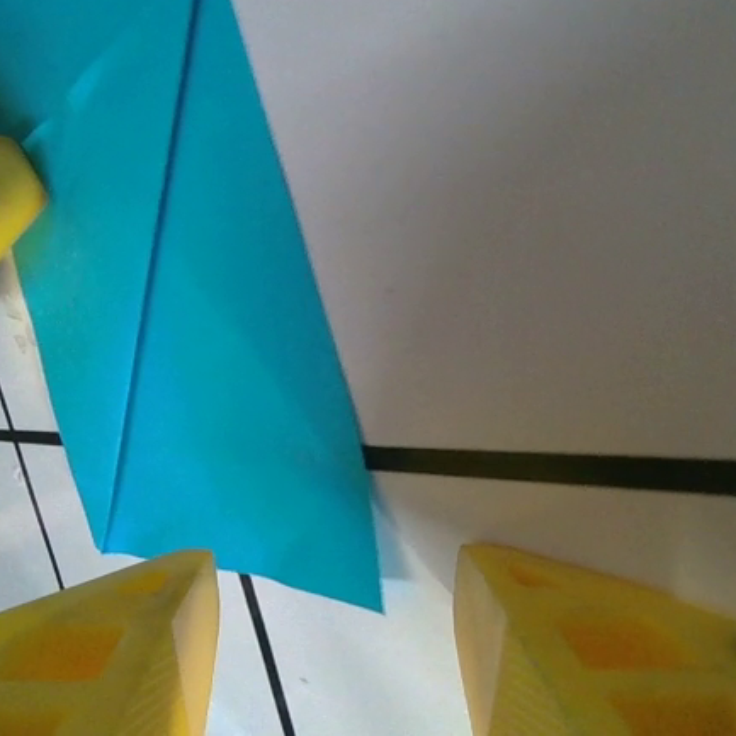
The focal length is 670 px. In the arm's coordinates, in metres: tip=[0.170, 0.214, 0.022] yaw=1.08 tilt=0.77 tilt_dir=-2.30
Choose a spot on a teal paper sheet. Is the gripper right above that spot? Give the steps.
Teal paper sheet: at (89, 39)
Spot straight below the gripper: (391, 543)
Gap right in the image: about -0.066 m
Gap up in the image: about 0.077 m
Image right, in the arm's axes = (cos(yaw), sin(yaw)) = (cos(1.08), sin(1.08)) = (0.471, 0.882)
Image up, in the arm's axes = (-sin(yaw), cos(yaw)) = (-0.882, 0.471)
Move = gap right * image right + gap up * image up = -0.066 * (0.471, 0.882) + 0.077 * (-0.882, 0.471) = (-0.099, -0.022) m
New position = tip + move = (0.170, 0.214) + (-0.099, -0.022) = (0.071, 0.192) m
Length of the move = sqrt((-0.099)^2 + (-0.022)^2) = 0.101 m
Lined up (within 0.02 m)? 0.101 >= 0.02, so no
